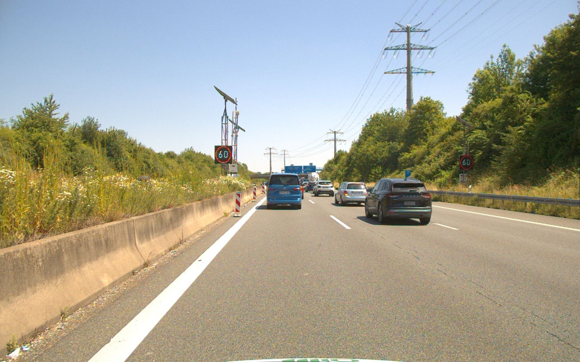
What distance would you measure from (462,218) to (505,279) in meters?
13.0

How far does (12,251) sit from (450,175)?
1760 inches

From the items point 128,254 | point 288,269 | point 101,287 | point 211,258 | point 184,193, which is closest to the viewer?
point 101,287

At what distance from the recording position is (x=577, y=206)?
22722 mm

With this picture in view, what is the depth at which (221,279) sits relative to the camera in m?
7.52

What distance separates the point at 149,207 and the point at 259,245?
275 cm

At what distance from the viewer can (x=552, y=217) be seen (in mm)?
20589

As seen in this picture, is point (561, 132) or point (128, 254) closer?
point (128, 254)

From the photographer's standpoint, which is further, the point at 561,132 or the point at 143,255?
the point at 561,132

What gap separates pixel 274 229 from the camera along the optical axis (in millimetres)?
15185

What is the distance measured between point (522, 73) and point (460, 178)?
1225cm

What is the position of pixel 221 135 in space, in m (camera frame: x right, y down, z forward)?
(-4.74, -2.62, 31.64)

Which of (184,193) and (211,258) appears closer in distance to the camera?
(211,258)

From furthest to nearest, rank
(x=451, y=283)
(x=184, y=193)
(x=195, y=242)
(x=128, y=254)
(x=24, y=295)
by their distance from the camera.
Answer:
(x=184, y=193)
(x=195, y=242)
(x=128, y=254)
(x=451, y=283)
(x=24, y=295)

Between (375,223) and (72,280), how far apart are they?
13185mm

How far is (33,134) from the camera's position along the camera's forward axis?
56243mm

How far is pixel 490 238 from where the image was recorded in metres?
12.9

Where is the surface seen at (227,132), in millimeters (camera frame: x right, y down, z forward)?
(-4367, -2840, 31793)

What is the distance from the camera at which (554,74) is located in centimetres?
3959

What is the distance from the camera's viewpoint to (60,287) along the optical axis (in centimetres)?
549

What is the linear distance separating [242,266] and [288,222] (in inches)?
356

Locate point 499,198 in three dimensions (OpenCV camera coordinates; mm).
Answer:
(12373, 1157, 29452)

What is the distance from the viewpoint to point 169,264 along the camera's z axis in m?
8.89
